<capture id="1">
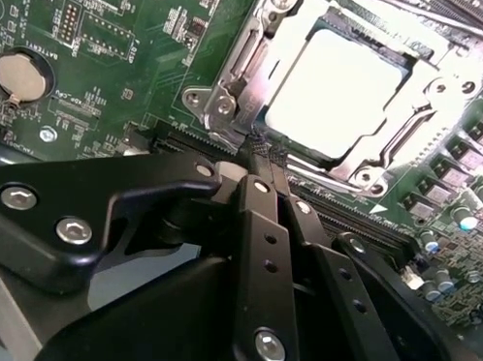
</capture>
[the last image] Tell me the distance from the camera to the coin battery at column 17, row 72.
0.150m
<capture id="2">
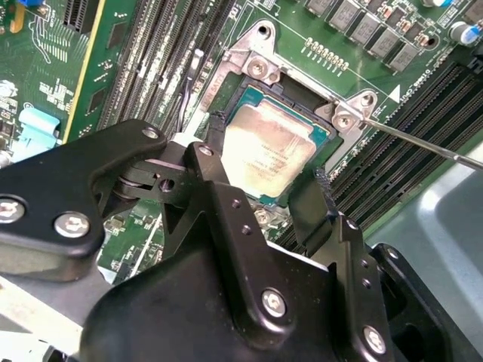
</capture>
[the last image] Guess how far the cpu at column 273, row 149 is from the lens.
0.145m
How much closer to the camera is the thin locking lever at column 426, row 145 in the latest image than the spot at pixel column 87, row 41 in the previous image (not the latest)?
0.047m
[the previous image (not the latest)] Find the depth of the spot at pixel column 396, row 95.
0.150m
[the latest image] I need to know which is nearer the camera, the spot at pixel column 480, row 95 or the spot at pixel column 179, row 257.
The spot at pixel column 179, row 257
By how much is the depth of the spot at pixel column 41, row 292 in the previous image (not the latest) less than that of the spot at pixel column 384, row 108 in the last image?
0.071m
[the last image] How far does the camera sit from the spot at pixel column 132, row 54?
0.128m
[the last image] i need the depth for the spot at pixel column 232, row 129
0.140m
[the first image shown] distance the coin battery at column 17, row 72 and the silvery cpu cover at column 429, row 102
0.163m
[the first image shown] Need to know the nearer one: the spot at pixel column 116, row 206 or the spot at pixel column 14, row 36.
The spot at pixel column 116, row 206
